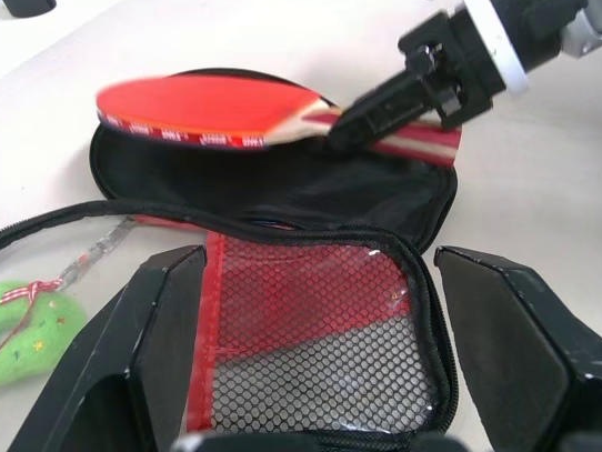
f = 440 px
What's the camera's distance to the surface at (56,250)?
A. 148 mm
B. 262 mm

B

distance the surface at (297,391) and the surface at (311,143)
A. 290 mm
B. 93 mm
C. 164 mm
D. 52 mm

C

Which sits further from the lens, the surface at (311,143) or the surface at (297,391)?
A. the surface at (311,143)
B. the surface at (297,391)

A

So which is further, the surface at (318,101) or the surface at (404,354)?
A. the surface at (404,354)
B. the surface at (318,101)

B

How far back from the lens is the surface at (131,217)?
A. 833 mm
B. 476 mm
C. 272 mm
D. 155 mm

C

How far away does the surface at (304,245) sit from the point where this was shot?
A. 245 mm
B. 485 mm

A

